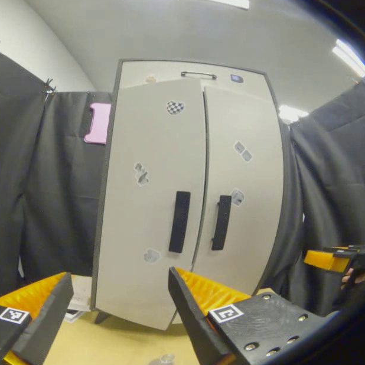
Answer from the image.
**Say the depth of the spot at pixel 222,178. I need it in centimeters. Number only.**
42.0

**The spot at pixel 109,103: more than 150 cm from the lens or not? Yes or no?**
no

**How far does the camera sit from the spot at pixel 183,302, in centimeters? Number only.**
9.3

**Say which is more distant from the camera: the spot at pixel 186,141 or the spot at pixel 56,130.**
spot at pixel 56,130

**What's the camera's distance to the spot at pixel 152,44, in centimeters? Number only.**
139.7

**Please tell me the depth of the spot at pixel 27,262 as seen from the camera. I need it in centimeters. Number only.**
64.6

